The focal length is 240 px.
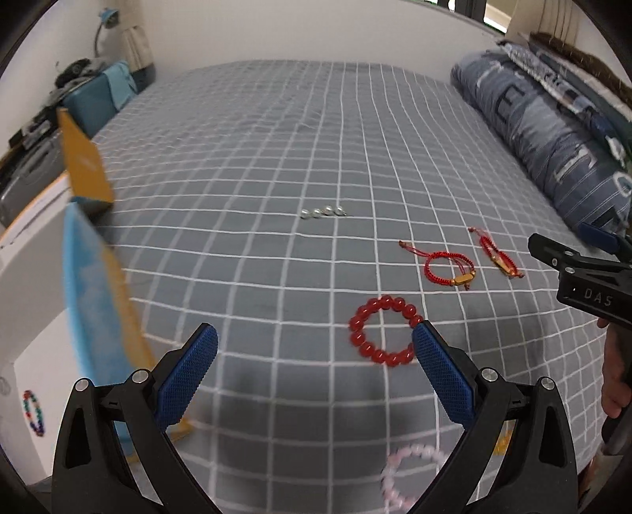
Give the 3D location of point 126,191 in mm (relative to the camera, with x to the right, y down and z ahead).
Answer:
(-355, -128, 347)

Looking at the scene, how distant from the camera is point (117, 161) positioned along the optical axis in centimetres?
42.8

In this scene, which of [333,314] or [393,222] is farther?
[393,222]

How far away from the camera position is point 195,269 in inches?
9.92

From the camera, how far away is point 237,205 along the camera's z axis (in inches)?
12.59

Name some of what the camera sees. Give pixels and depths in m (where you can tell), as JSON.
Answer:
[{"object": "yellow lid", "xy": [82, 162]}, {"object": "grey checked bedsheet", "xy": [256, 165], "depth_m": 0.385}, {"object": "pale pink bead bracelet", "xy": [411, 474]}, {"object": "red bead bracelet", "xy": [382, 336]}, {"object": "multicoloured bead bracelet", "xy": [33, 411]}, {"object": "folded blue quilt", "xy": [552, 131]}]

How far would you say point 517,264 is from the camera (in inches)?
10.76

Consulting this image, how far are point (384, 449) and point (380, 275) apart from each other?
17.9 centimetres

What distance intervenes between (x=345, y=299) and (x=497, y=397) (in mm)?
191

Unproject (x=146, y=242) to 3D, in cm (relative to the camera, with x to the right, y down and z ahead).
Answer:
(-22.6, -2.3, 27.0)

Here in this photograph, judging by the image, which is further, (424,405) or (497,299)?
(497,299)

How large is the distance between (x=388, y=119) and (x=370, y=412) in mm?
646

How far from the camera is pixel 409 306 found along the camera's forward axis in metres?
0.227

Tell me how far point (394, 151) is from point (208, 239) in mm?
394

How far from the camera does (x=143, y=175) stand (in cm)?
37.8

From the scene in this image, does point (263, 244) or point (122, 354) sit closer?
point (122, 354)

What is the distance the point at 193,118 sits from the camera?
539 millimetres

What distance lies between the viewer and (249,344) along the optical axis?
0.208m
